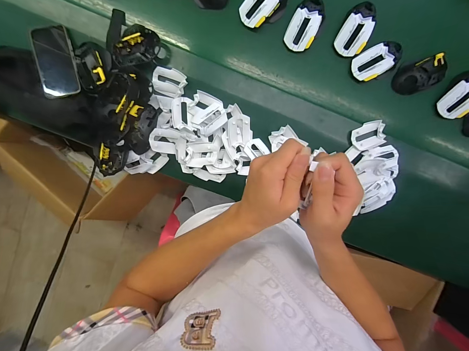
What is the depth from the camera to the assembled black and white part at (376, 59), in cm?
51.9
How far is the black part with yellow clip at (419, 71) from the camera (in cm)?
53.1
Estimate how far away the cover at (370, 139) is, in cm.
55.2
